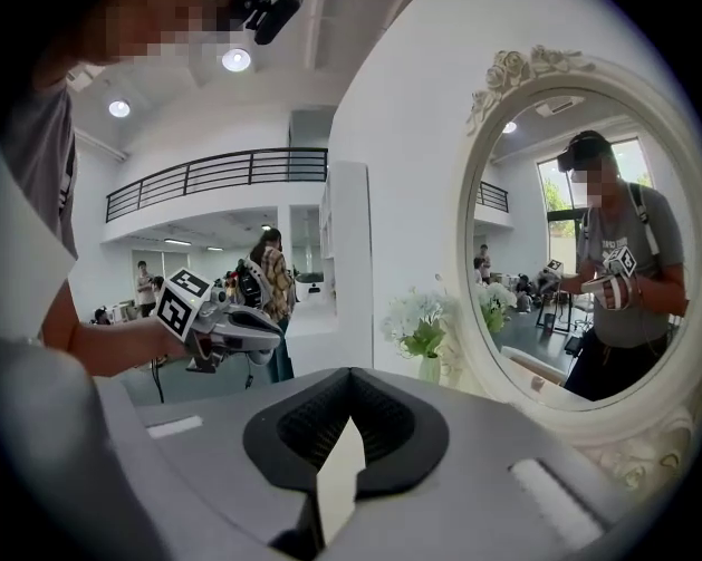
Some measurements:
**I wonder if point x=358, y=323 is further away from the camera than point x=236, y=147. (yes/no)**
No

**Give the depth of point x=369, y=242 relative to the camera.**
Approx. 114.7 centimetres

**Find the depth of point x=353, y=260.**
Approx. 113.7 centimetres

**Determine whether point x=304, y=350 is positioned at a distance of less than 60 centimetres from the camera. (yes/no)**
No

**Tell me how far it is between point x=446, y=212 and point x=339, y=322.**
Approx. 96.2 centimetres

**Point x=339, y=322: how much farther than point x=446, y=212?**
Approx. 75.8 centimetres

